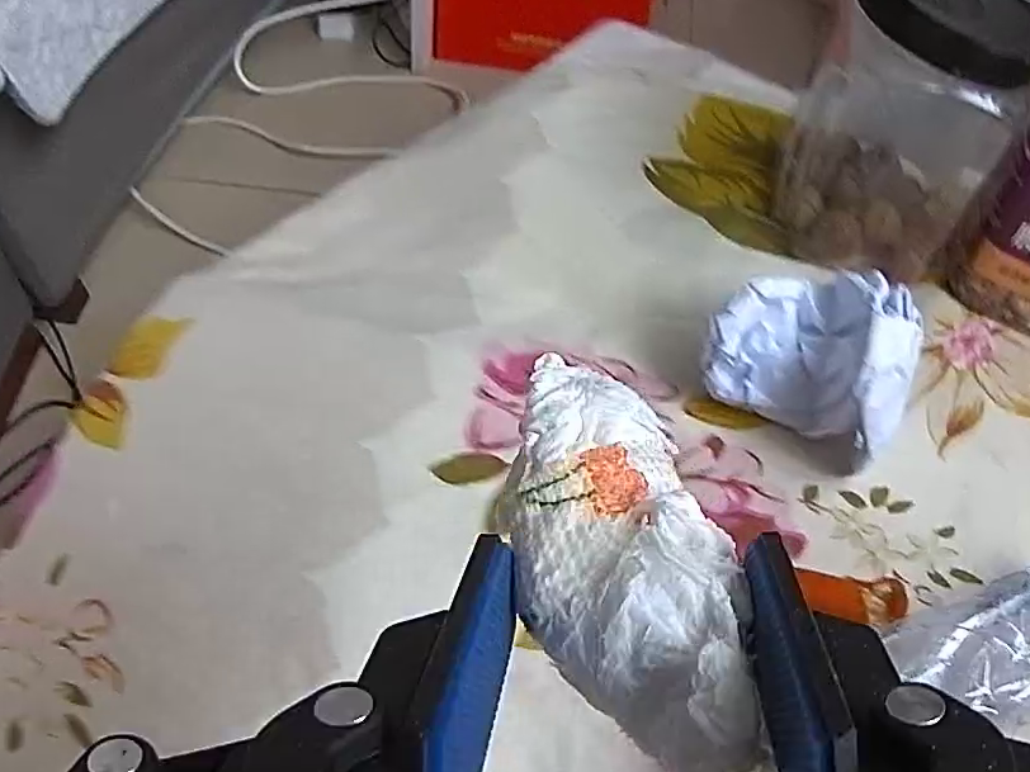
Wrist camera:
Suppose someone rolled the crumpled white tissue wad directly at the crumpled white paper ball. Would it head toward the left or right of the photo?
right
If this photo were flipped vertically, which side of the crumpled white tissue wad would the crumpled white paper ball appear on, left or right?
right
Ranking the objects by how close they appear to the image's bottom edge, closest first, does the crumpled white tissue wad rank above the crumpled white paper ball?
yes
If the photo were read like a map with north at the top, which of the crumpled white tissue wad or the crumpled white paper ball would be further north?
the crumpled white paper ball
